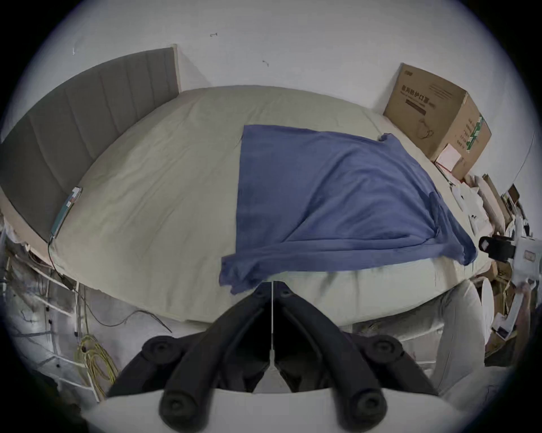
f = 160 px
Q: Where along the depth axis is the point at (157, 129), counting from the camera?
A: I'd say 39.1 centimeters.
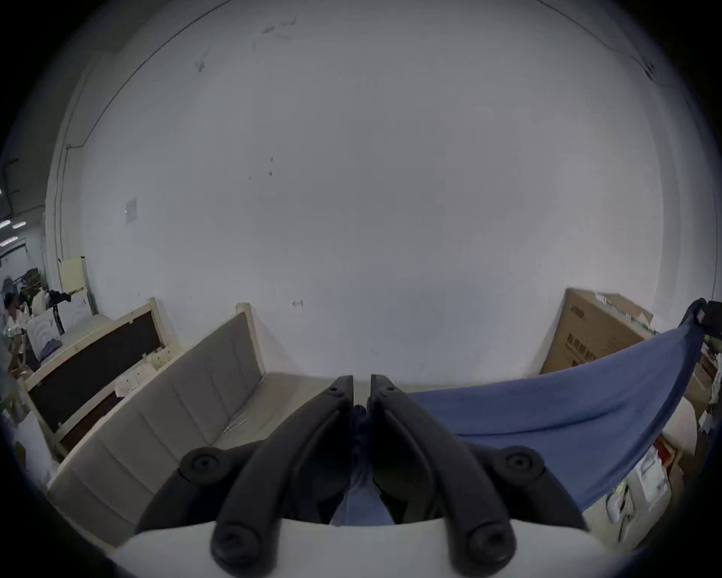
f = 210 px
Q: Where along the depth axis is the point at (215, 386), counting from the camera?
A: I'd say 63.4 centimeters.
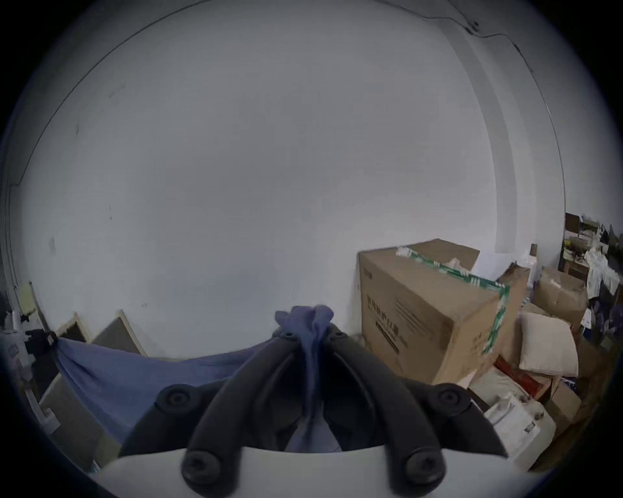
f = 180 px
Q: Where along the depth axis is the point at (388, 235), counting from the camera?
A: I'd say 88.2 centimeters.
